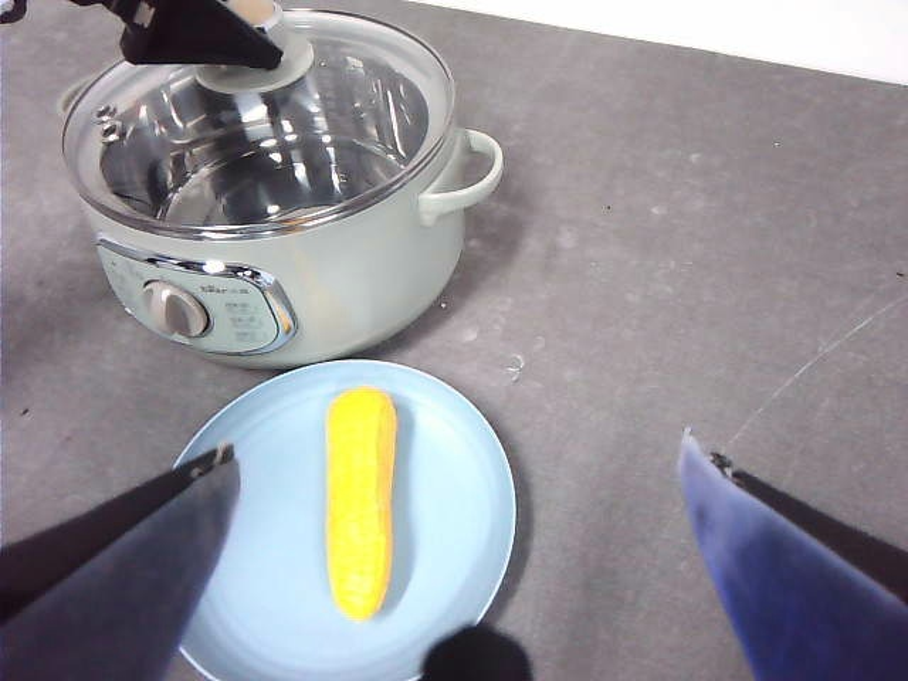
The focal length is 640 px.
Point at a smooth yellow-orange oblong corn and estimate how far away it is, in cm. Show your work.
Pixel: (361, 502)
Endpoints: (361, 388), (361, 620)
Apparent size = 620 - 388 = 232 px
True size ~ 12.9 cm
Distance from the camera = focal length * true size / apparent size = 640 * 12.9 / 232 = 35.6 cm
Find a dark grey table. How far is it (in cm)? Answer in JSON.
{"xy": [680, 256], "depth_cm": 50.0}
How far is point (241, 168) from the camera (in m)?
0.488
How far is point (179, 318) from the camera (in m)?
0.362
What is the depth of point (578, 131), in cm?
60.6
